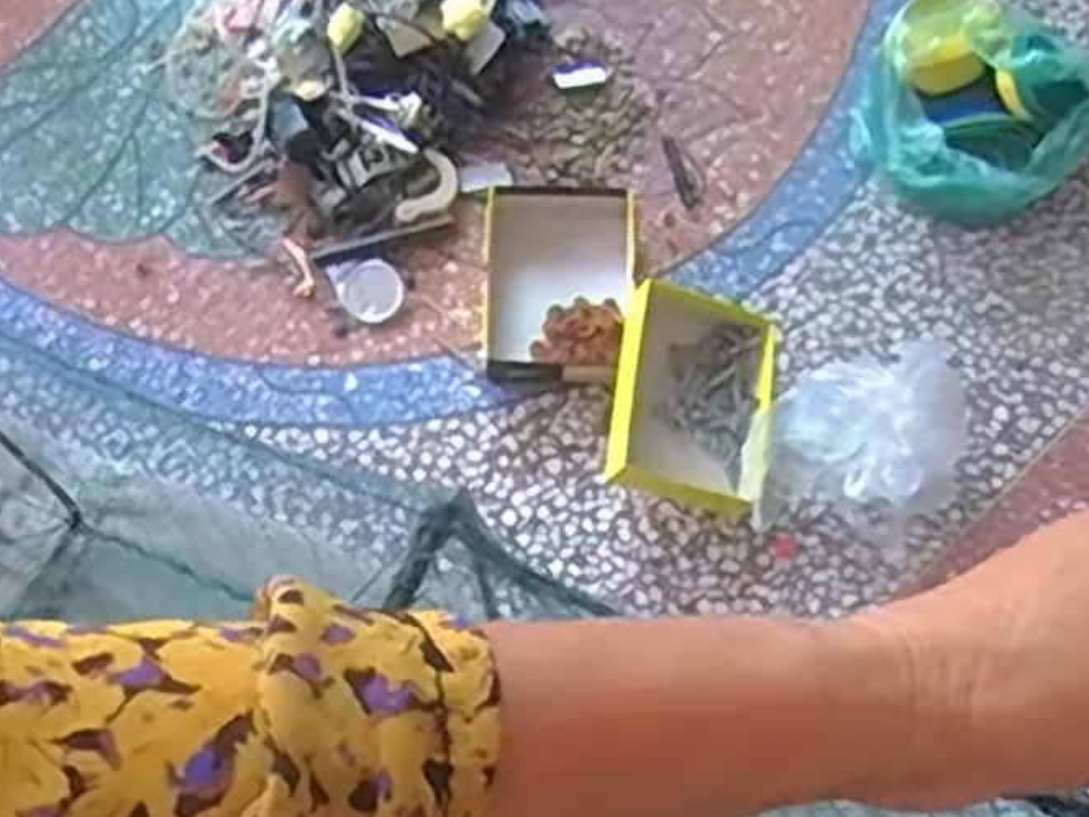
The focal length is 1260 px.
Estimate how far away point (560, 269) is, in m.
1.399
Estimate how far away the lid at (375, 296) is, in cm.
142.1
